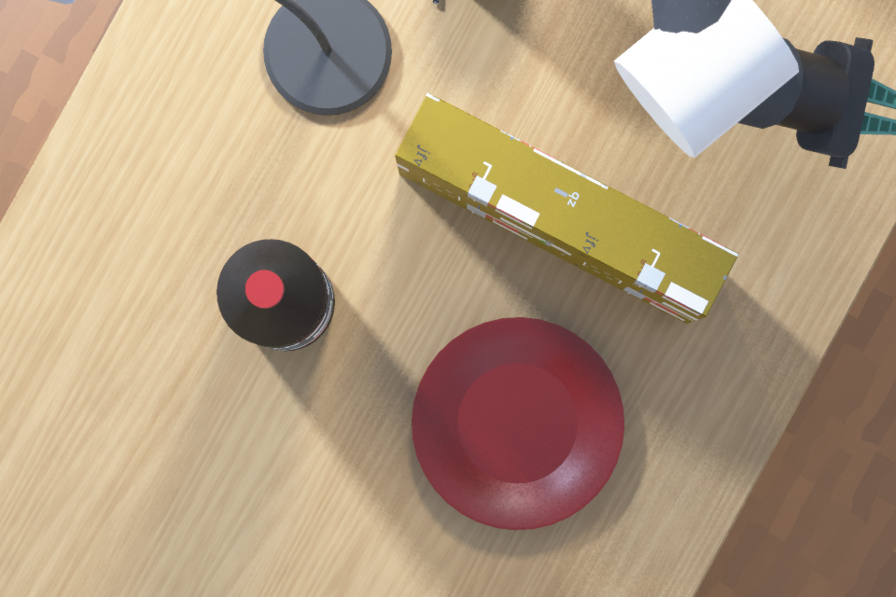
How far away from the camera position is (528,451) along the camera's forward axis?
8.742 feet

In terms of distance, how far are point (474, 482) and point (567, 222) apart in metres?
0.31

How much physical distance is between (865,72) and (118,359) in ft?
2.41

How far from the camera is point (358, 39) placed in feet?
8.74

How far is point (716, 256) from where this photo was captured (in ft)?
8.08

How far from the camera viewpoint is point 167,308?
2674 millimetres

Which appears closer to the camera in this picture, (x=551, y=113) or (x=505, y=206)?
(x=505, y=206)

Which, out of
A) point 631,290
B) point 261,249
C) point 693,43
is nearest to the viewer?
point 693,43

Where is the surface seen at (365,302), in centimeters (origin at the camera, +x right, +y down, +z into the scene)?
(-7.4, 0.4, 267.4)

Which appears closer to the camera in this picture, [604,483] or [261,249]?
[261,249]

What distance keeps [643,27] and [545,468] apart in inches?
16.00

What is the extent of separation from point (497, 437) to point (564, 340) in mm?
106

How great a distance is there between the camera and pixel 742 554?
347.2cm

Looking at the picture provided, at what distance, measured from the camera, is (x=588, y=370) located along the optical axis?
104.56 inches

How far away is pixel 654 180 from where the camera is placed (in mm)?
2677

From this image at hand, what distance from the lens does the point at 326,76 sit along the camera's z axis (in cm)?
266.3

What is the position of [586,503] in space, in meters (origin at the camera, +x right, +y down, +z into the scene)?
(0.123, 0.182, 2.645)
